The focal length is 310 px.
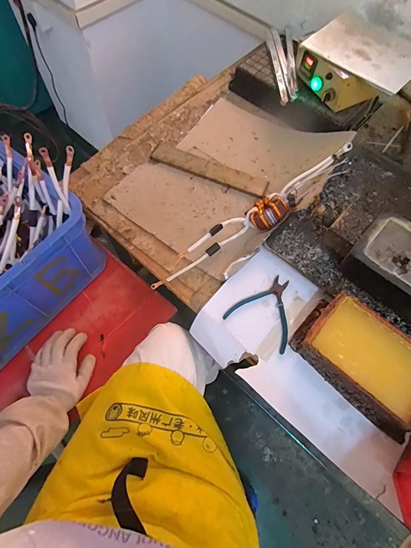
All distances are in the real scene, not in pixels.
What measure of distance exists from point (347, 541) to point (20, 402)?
3.932ft

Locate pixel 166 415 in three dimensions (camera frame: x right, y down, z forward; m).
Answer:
(-0.064, 0.231, 0.512)

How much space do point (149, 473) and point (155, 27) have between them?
4.958 ft

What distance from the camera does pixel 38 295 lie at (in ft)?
1.935

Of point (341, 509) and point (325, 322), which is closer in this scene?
point (325, 322)

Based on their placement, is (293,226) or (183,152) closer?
(293,226)

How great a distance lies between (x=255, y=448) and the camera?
3.917 ft

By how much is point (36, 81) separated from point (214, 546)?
5.521 ft

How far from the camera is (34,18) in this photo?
3.735 ft

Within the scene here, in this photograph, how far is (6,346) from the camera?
0.596 meters

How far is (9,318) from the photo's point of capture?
22.22 inches

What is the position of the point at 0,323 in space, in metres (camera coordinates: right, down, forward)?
(-0.360, 0.087, 0.552)

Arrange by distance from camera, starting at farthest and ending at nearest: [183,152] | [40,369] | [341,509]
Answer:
[341,509] > [183,152] > [40,369]

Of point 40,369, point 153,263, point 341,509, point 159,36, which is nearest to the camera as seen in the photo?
point 40,369

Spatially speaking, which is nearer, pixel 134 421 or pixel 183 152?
pixel 134 421

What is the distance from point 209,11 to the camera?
50.45 inches

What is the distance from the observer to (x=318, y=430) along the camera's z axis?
0.516 metres

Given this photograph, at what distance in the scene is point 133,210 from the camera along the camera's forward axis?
2.386 feet

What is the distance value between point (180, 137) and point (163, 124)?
0.056m

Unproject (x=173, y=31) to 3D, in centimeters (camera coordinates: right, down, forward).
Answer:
(-13.4, -101.2, 131.1)

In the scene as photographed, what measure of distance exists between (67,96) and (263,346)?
59.66 inches

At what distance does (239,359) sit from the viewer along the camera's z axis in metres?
0.573

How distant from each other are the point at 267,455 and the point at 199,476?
85.1 centimetres
